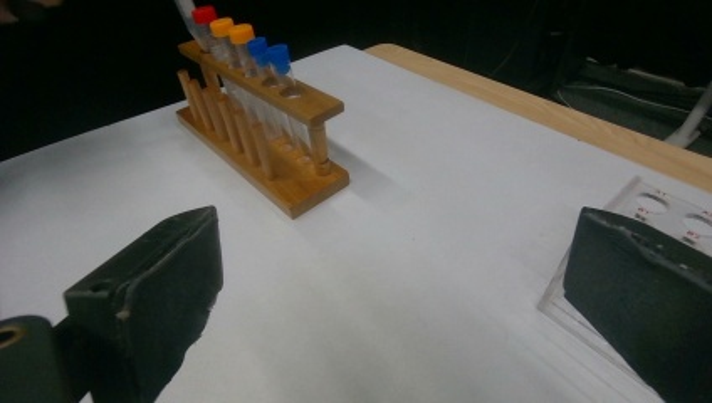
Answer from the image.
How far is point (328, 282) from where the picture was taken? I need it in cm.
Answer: Point (328, 282) lies at roughly 26.8 cm from the camera.
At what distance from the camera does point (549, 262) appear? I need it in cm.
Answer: The photo places point (549, 262) at a depth of 27.2 cm.
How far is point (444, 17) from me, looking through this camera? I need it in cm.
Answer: Point (444, 17) is at a depth of 144.1 cm.
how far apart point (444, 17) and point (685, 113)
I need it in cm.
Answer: The 3D distance between point (444, 17) and point (685, 113) comes to 111.6 cm.
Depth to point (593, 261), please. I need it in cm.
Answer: Along the camera's viewing axis, point (593, 261) is 7.9 cm out.
